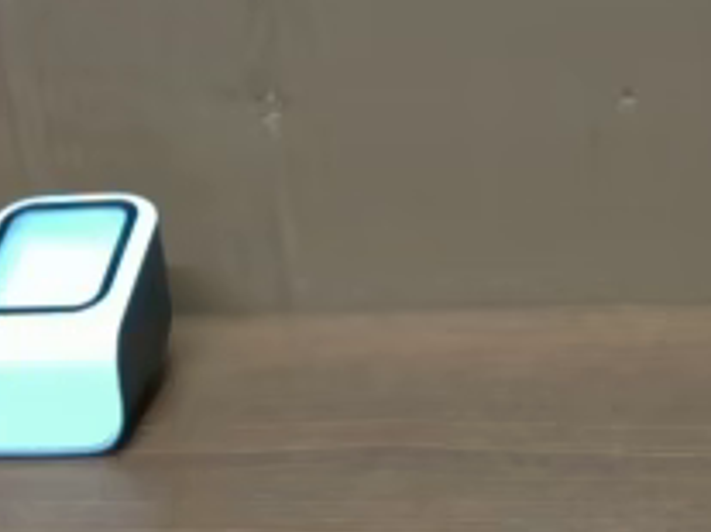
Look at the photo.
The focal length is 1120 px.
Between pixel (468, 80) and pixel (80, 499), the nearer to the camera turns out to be pixel (80, 499).
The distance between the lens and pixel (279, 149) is 626 mm.
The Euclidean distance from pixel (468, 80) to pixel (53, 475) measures 287 mm.
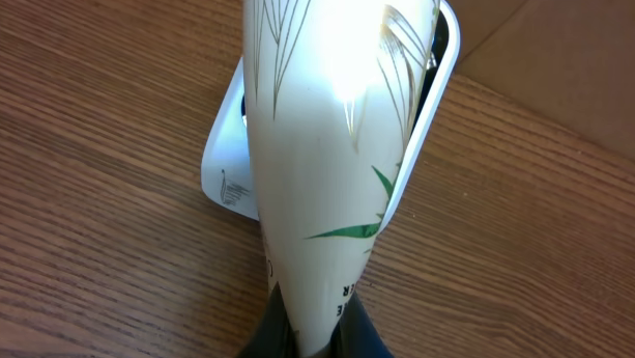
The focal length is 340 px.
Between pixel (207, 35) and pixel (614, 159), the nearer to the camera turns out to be pixel (207, 35).
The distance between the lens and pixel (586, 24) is 199 mm.
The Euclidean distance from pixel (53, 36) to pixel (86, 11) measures 25 mm.
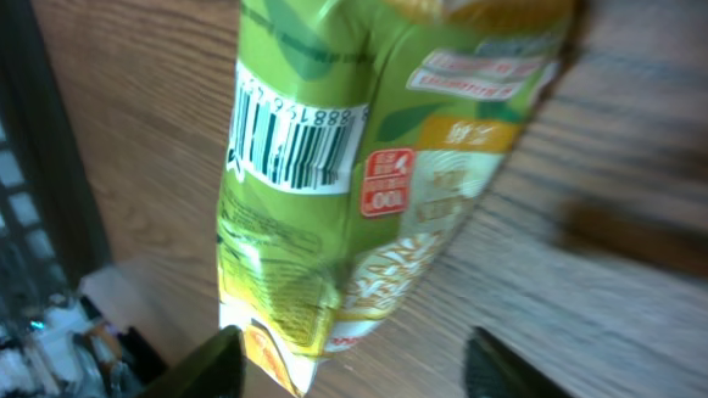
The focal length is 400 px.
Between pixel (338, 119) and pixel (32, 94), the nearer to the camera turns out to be pixel (338, 119).
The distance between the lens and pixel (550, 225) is 104 mm.
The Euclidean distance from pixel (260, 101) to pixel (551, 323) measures 100 mm.
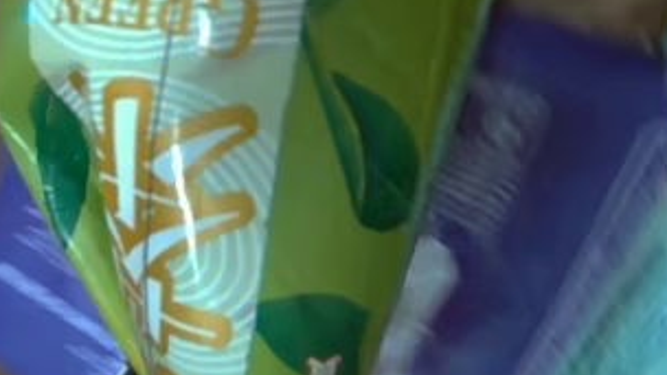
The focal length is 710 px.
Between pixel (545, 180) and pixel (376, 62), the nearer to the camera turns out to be pixel (376, 62).
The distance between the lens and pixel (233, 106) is 59 mm.
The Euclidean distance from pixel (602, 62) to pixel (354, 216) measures 87 mm.
